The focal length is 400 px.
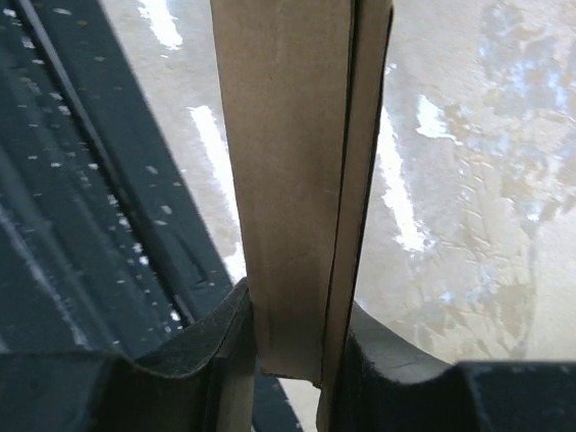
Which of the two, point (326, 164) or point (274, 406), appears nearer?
point (326, 164)

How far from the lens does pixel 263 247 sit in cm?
9.6

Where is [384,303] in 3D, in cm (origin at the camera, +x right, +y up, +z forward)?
(6.2, -5.6, 25.3)

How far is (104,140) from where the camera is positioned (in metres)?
0.225

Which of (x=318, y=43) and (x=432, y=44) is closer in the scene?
(x=318, y=43)

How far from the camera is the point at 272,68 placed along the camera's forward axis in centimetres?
7.1

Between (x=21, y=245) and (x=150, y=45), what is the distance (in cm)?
13.7

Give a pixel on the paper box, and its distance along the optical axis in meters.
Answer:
[297,166], 0.081 meters

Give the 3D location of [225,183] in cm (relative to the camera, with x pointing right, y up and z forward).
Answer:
(-3.5, 1.8, 23.0)

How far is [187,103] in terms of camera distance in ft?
0.712

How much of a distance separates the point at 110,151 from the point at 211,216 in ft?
0.218

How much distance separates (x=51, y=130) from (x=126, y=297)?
10.4 cm

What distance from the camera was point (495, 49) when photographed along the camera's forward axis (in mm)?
208

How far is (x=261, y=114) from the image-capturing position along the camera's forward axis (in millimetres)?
76

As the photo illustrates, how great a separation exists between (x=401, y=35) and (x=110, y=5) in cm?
14.6

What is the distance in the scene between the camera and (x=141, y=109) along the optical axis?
220mm

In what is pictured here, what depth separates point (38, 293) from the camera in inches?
9.54

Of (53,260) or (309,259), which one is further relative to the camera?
(53,260)
